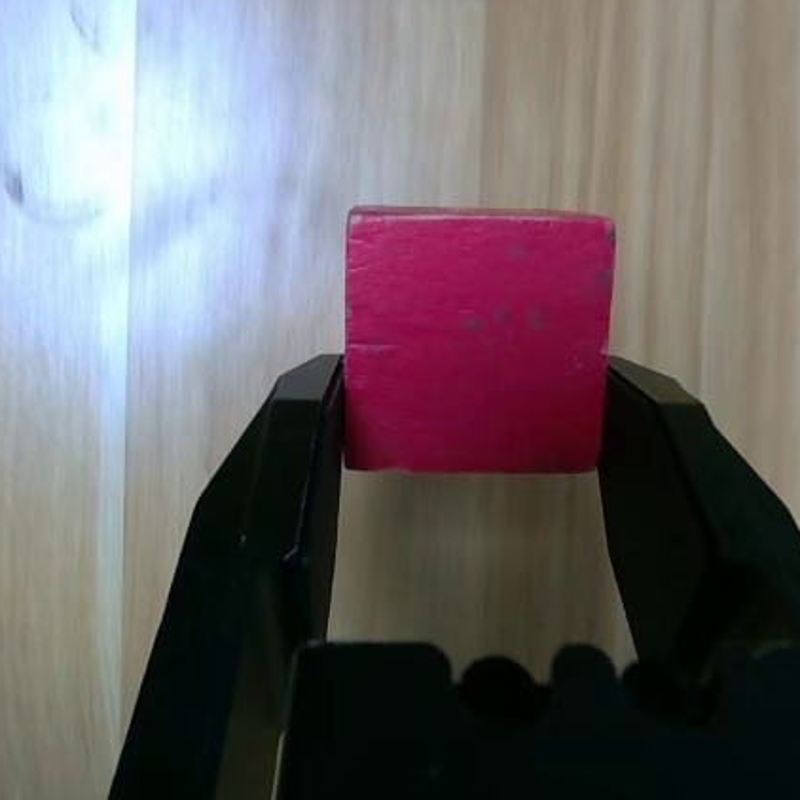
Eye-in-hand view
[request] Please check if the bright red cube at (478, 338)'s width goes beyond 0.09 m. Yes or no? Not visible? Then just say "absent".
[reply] no
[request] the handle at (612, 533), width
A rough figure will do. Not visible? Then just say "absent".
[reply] absent
